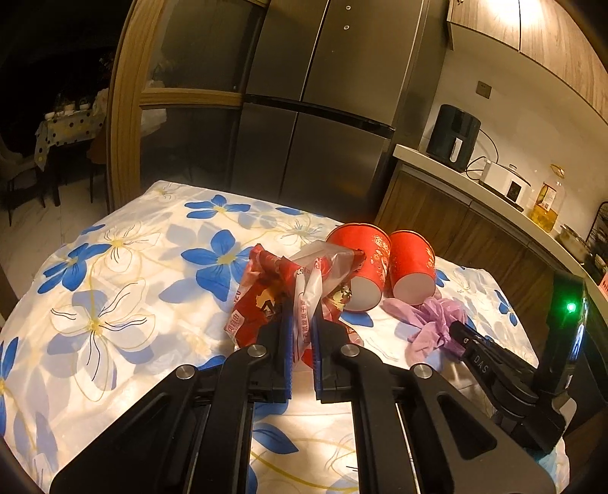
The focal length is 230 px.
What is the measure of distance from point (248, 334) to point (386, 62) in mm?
815

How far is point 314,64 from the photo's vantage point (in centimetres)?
66.7

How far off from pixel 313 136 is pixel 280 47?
45.2 centimetres

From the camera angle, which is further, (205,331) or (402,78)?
(402,78)

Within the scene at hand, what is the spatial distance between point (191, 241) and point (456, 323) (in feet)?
1.009

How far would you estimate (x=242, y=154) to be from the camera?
1.028m

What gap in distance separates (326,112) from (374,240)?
673 mm

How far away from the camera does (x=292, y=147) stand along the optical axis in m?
0.861

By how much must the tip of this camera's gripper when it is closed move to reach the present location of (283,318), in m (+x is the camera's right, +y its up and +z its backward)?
(-0.008, 0.004, 0.029)

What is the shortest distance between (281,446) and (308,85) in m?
0.949

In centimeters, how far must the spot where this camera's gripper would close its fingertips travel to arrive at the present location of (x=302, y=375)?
6.6

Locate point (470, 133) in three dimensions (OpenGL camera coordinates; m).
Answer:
(0.796, 0.543, -0.799)

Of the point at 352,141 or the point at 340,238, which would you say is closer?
the point at 340,238

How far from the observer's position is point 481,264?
2.282 ft

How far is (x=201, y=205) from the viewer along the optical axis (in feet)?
1.091

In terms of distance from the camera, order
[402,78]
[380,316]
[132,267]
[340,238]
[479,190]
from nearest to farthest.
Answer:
[132,267] < [380,316] < [340,238] < [402,78] < [479,190]

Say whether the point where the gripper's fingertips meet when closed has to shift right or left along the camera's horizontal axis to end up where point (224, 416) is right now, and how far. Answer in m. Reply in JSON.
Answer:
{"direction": "left", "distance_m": 0.020}

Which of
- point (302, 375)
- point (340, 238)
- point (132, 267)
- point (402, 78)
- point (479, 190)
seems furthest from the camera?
point (479, 190)

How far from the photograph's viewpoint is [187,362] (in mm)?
138

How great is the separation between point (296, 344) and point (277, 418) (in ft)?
0.236

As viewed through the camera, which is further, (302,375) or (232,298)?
(232,298)

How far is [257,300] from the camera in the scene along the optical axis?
14.5 centimetres

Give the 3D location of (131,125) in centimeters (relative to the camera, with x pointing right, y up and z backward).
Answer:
(-63.9, 45.9, -61.3)

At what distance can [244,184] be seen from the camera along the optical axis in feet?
3.557

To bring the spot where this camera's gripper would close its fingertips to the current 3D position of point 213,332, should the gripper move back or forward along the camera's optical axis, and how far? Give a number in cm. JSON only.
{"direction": "forward", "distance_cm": 3.7}

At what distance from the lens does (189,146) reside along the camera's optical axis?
957 millimetres

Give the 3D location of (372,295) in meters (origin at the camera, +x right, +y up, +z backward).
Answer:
(0.066, -0.044, -0.211)
